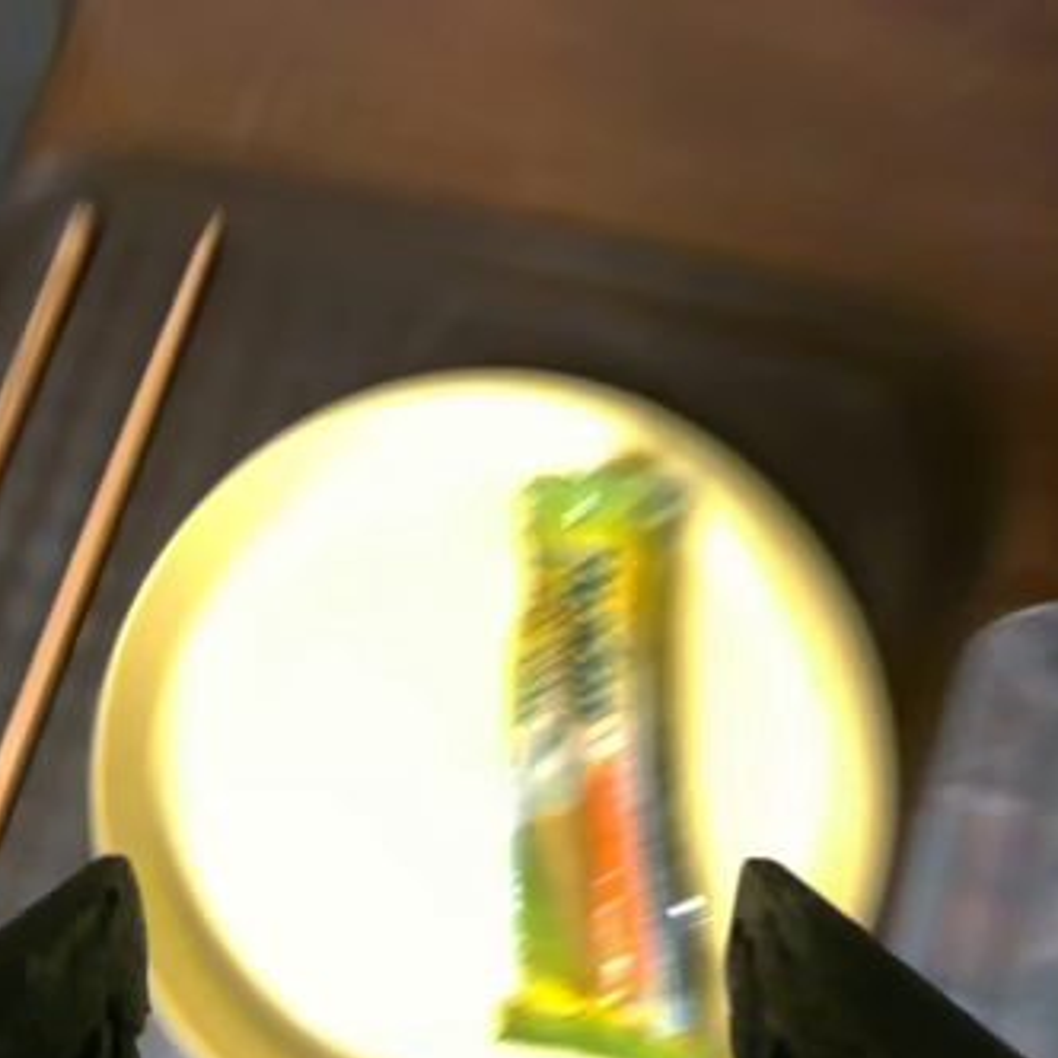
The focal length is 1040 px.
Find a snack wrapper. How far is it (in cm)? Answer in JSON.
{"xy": [607, 1002], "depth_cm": 23.2}
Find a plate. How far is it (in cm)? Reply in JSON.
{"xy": [301, 775], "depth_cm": 26.6}
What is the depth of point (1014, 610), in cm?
23.4
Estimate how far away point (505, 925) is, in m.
0.248
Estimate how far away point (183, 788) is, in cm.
27.0
